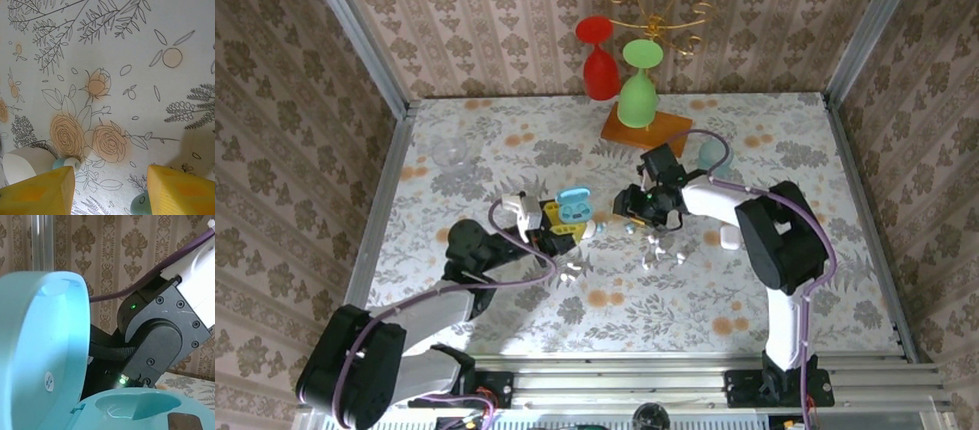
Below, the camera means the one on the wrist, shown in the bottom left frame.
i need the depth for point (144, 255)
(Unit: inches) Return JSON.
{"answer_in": 30.5}

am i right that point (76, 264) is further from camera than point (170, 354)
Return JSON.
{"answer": true}

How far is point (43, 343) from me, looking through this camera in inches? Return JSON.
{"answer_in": 3.2}

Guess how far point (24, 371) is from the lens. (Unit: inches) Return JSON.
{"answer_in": 2.9}

